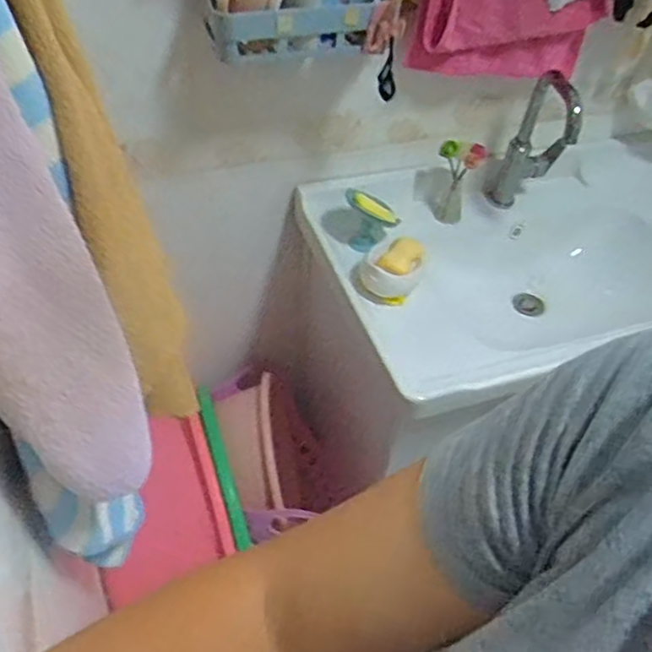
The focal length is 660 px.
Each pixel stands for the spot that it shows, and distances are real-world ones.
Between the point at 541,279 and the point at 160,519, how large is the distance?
785 millimetres

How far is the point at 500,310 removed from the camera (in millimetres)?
1176

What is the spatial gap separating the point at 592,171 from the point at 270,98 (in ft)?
1.969

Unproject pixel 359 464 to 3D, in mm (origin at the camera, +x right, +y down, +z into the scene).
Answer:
(74, 305, 1453)

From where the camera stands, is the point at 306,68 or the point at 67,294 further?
the point at 306,68

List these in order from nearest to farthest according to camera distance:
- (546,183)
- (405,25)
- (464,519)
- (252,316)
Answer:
(464,519), (405,25), (546,183), (252,316)

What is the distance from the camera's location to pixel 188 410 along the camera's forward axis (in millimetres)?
713

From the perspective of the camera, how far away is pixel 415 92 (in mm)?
996

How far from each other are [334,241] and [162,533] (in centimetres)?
55.2

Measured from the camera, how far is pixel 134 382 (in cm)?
58.7

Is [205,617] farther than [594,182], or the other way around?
[594,182]

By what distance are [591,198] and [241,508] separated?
0.825 m

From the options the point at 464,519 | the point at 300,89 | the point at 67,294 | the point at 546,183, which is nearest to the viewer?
the point at 464,519

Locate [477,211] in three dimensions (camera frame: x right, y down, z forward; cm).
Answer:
(26.8, -20.2, 116.4)

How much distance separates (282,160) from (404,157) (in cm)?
21.2

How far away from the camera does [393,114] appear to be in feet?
3.401

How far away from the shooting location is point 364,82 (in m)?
0.932

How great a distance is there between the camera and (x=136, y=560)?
1029mm

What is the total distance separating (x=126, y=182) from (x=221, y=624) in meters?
0.363

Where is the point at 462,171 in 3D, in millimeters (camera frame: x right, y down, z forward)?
(225, -254, 1087)

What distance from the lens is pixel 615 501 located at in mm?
230

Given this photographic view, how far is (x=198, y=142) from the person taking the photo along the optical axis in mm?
1034

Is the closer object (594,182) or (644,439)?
(644,439)
